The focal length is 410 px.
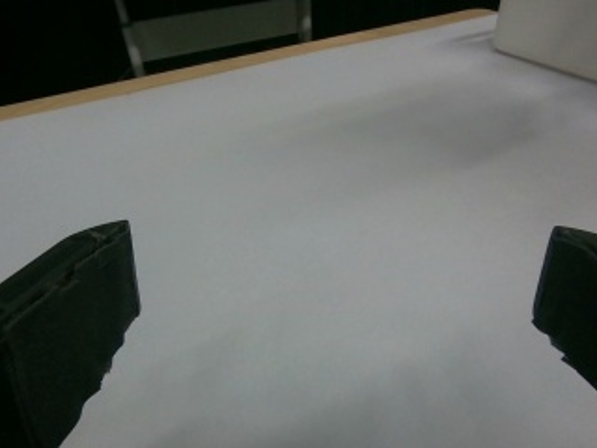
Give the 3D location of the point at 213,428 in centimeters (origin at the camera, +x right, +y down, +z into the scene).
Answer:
(-3.2, 7.6, 15.0)

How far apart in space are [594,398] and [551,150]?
0.639 feet

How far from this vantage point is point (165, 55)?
1672 mm

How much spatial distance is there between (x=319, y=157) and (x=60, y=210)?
174mm

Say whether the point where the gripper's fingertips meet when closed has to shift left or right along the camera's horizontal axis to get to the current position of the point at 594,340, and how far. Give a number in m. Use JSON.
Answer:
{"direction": "right", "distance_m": 0.047}

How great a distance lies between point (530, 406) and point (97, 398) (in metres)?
0.168

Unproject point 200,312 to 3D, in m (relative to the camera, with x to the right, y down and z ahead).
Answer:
(-0.046, 0.042, 0.191)

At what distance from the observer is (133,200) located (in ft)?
0.852

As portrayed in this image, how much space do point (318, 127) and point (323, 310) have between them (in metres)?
0.181

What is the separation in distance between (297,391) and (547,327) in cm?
10.1

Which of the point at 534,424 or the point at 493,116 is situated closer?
the point at 534,424

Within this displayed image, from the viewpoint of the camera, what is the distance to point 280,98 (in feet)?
1.237

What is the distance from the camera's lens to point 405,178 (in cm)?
27.0

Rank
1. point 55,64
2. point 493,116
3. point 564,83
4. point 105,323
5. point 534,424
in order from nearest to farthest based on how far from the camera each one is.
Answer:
1. point 105,323
2. point 534,424
3. point 493,116
4. point 564,83
5. point 55,64

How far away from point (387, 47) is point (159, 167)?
323mm

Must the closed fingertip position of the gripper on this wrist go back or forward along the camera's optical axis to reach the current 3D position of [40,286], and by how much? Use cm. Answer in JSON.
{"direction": "back", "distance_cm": 5.0}

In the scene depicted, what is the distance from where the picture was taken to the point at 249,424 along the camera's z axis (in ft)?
0.495

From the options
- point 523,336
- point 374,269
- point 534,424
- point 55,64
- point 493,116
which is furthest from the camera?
point 55,64

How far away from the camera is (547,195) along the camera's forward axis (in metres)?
0.251

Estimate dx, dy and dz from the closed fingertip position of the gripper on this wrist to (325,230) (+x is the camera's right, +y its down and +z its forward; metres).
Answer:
(0.006, -0.004, 0.119)

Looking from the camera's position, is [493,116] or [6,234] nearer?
[6,234]

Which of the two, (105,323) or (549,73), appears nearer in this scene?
(105,323)

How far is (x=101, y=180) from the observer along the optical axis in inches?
11.01

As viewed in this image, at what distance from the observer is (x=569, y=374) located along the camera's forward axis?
16.2 cm

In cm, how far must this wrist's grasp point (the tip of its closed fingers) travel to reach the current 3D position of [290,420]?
7.8

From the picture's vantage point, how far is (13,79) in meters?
1.592

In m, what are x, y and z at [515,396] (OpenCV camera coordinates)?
(0.084, 0.067, 0.156)
